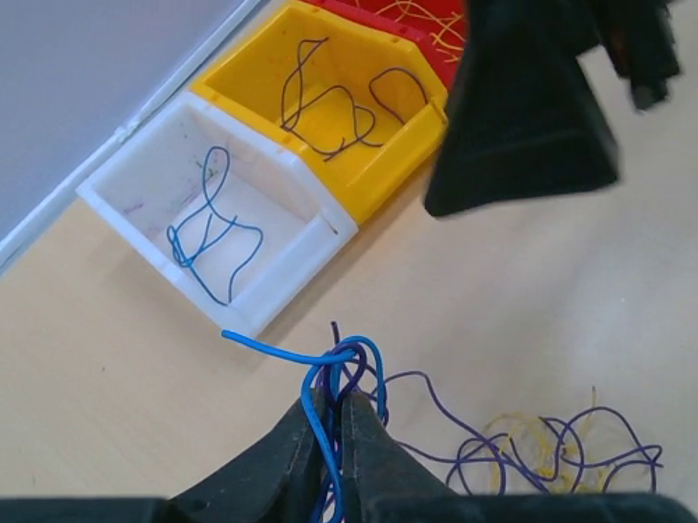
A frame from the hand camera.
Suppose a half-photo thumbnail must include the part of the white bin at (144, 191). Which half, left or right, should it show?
left
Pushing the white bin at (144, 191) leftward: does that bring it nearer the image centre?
no
